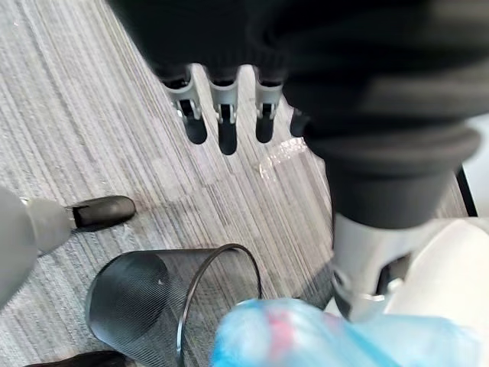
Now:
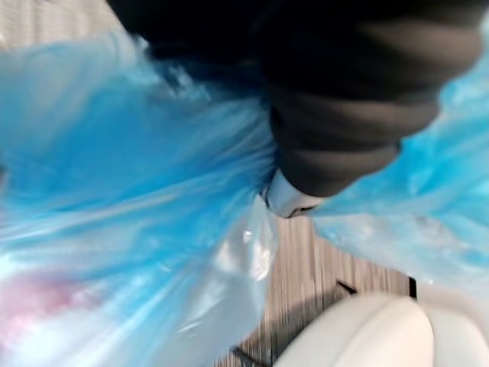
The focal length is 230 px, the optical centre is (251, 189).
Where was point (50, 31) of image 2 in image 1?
out of view
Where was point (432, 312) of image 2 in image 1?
out of view
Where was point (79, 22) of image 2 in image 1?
out of view
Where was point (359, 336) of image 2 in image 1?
[407, 302]
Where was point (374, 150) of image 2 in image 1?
on the gripper
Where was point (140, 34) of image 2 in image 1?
on the gripper
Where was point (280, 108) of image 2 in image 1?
on the gripper
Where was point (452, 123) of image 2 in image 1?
out of view
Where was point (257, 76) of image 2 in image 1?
moved
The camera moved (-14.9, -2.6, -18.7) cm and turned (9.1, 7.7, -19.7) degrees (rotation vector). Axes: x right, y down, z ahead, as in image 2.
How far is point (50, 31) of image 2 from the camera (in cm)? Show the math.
Match in image 1: out of view, so can't triangulate
Estimated depth ≈ 48.1 cm
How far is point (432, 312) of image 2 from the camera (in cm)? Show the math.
Match in image 1: out of view, so can't triangulate
Estimated depth ≈ 83.1 cm
